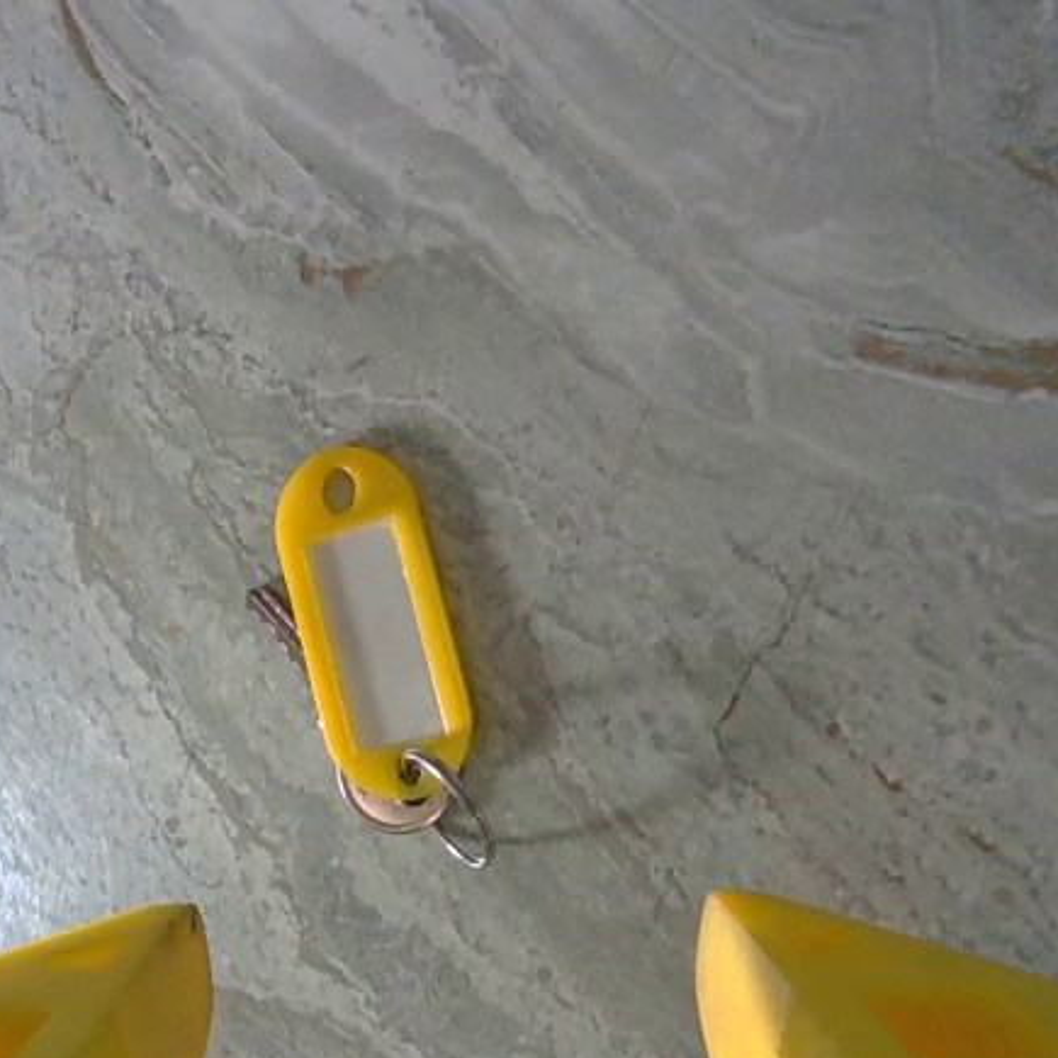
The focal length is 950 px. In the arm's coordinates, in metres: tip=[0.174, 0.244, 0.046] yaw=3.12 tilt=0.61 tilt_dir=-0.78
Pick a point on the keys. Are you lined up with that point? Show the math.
Keys: at (373, 640)
Where the gripper would land if lowered straight down: (565, 851)
Error right in the image ≈ -0.028 m
Error up in the image ≈ 0.026 m
Image right, in the arm's axes = (cos(yaw), sin(yaw)) = (cos(3.12), sin(3.12)) = (-1.000, 0.022)
Image up, in the arm's axes = (-sin(yaw), cos(yaw)) = (-0.022, -1.000)
Move = error right × image right + error up × image up = -0.028 × (-1.000, 0.022) + 0.026 × (-0.022, -1.000) = (0.027, -0.027) m
Target = tip + move = (0.174, 0.244) + (0.027, -0.027) = (0.201, 0.217) m
Distance to move = √(0.027² + (-0.027)²) = 0.038 m
Lined up (within 0.02 m)? 0.038 ≥ 0.02, so no
